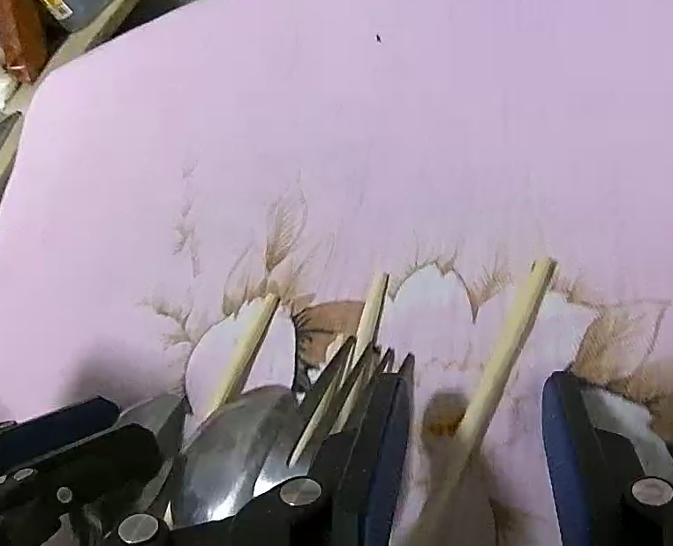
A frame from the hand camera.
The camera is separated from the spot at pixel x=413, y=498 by 12 centimeters.
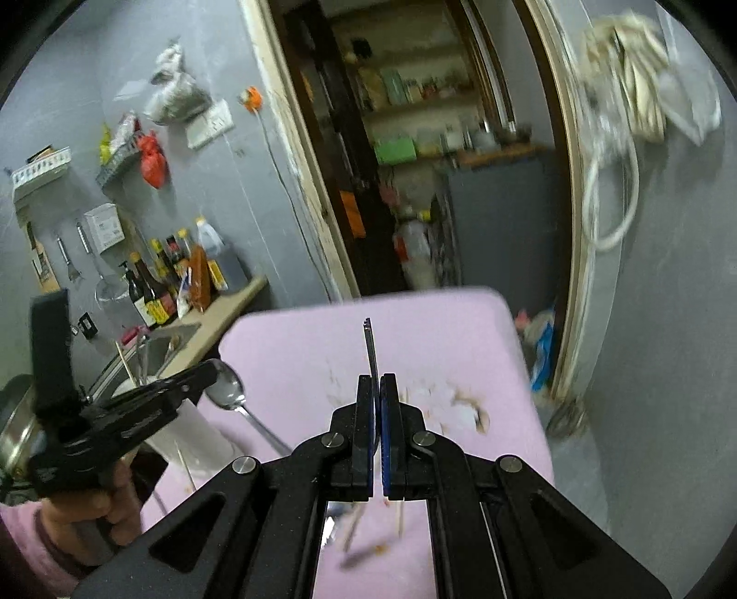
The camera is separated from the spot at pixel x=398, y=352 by 40 centimeters.
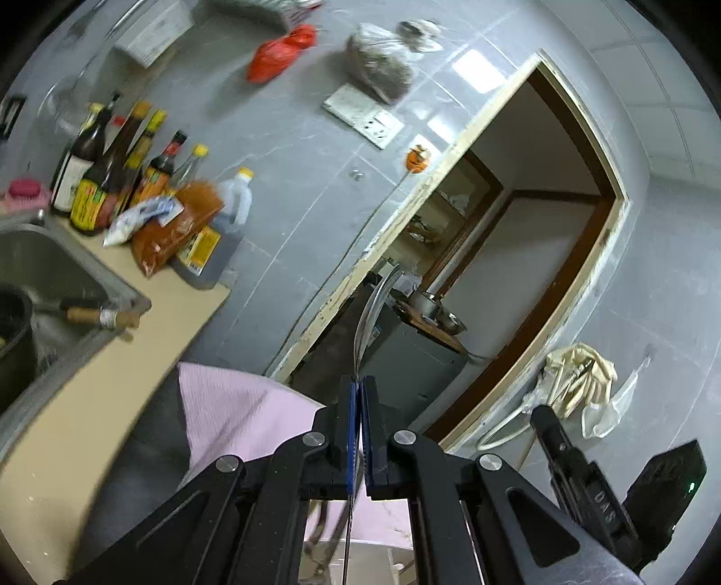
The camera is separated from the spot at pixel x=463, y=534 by 4 centimeters.
